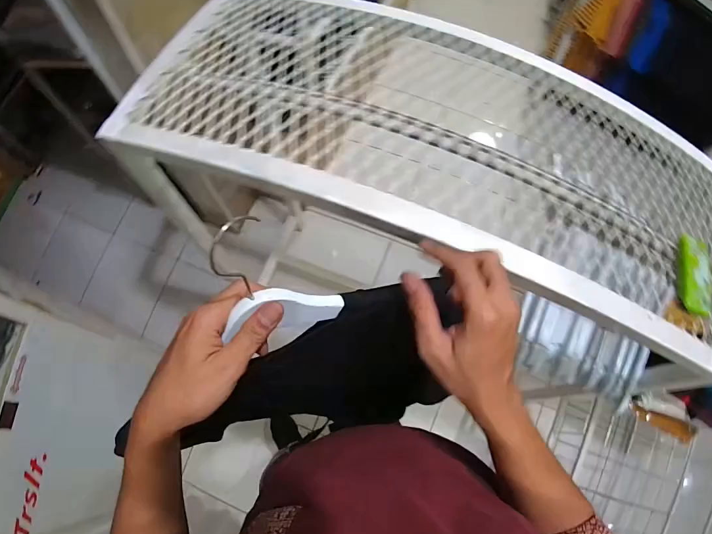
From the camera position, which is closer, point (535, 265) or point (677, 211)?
point (535, 265)

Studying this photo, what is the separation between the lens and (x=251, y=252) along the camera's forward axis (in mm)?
1497

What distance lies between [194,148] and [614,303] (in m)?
0.548

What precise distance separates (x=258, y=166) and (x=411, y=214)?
189 millimetres

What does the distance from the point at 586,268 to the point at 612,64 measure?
1.396m

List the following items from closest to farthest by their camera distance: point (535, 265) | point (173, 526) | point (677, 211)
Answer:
1. point (173, 526)
2. point (535, 265)
3. point (677, 211)

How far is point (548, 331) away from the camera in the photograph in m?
0.624

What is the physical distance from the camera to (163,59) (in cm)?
54.2

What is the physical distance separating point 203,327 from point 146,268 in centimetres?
150.5

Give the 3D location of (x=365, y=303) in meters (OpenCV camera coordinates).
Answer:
(0.009, 0.037, 0.414)

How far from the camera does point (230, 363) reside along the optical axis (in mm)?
286

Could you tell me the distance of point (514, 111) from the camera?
1.293 meters

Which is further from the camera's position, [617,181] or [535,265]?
[617,181]

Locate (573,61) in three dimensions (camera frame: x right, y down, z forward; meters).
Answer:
(0.936, -0.922, 1.416)

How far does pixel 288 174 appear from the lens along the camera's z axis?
1.511ft

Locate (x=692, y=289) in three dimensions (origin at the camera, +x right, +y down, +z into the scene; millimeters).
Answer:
(420, 12, 376)

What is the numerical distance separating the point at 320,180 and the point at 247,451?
1.190 meters

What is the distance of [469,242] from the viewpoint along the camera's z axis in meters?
0.424

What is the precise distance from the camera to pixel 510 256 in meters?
0.420

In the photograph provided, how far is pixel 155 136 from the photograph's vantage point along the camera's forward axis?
0.485m

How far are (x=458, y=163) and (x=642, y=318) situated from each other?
0.300 metres

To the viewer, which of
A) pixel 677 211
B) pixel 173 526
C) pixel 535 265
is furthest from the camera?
pixel 677 211
